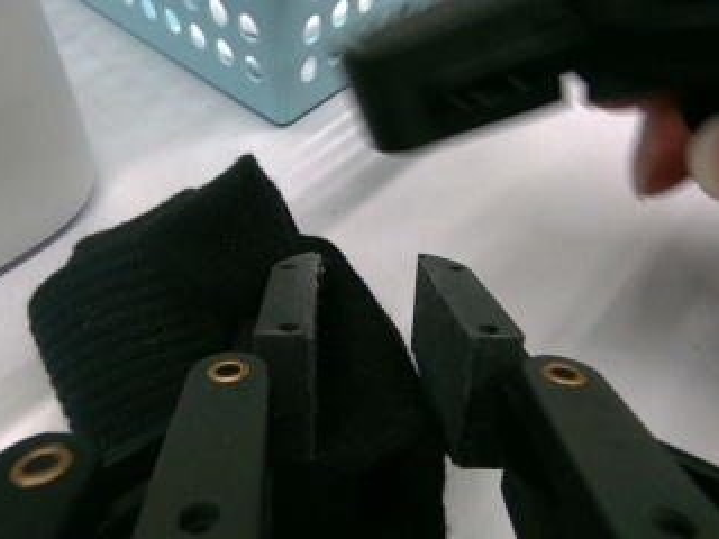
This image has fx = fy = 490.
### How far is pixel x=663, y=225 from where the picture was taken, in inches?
Roughly 7.5 inches.

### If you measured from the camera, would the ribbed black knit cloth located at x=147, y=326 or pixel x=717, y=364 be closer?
The ribbed black knit cloth located at x=147, y=326.

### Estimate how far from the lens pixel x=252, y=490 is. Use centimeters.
Roughly 4.9 centimeters.

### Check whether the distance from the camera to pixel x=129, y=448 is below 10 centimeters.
Yes.

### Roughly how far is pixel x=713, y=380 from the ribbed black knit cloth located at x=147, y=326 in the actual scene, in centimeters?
Roughly 16.2 centimeters.

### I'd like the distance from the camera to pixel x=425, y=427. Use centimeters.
Roughly 8.3 centimeters.

